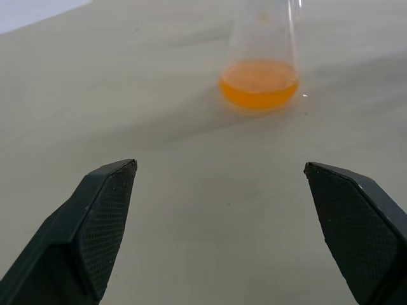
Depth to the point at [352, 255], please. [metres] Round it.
I'd estimate 0.07 metres.
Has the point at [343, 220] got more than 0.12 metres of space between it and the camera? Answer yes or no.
No.
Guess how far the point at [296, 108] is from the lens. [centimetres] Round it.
24 centimetres, roughly.
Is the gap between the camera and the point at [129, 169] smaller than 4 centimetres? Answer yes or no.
No.
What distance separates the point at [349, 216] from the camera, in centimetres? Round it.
It's about 7 centimetres away.
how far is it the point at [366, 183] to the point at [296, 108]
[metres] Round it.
Looks like 0.18 metres.
